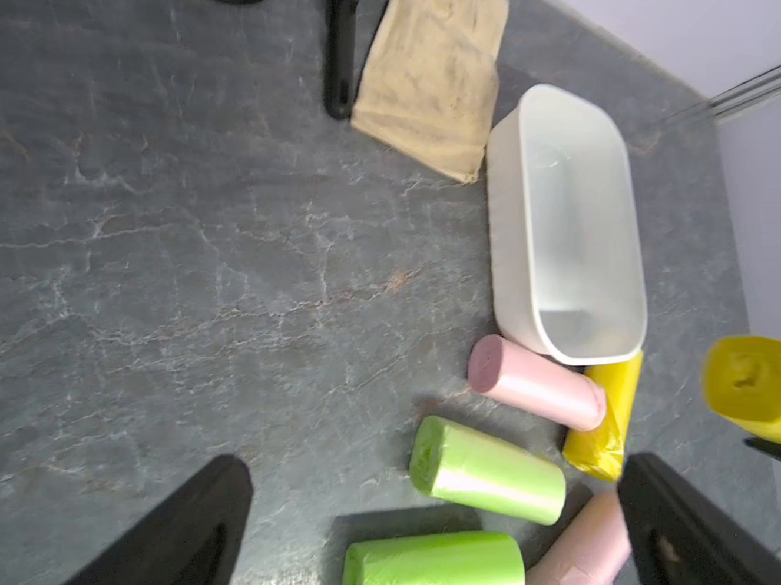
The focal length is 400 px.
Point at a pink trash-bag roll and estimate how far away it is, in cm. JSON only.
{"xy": [511, 375], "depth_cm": 32.2}
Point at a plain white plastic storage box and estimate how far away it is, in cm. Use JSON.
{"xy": [570, 296], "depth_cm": 44.2}
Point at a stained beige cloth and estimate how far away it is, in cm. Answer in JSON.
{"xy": [429, 83], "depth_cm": 38.2}
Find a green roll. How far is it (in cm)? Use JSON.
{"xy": [467, 468], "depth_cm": 28.9}
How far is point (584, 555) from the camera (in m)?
0.34
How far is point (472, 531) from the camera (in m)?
0.31
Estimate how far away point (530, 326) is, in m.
0.33
